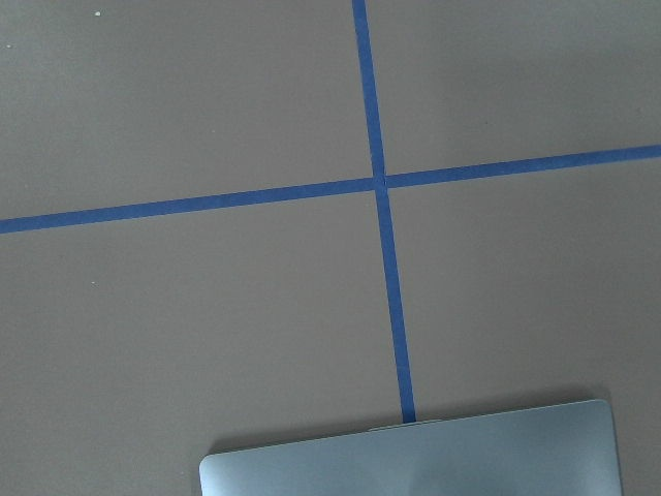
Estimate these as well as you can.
**Question:** what is distance between the spot at pixel (239, 448) and the spot at pixel (476, 96)
Report lengths in centimetres.
**Answer:** Roughly 32.0cm in a straight line.

**Question:** So how far away from us is the spot at pixel (239, 448) in this picture, in centimetres?
**Answer:** Looks like 35.5cm.

**Question:** If I'm looking through this camera, how far away is the spot at pixel (106, 482), in centimetres?
**Answer:** Maybe 35.6cm.

**Question:** Tell me the distance from the viewpoint to the spot at pixel (476, 96). Report lengths in centimetres.
**Answer:** The camera is 36.6cm from the spot at pixel (476, 96).

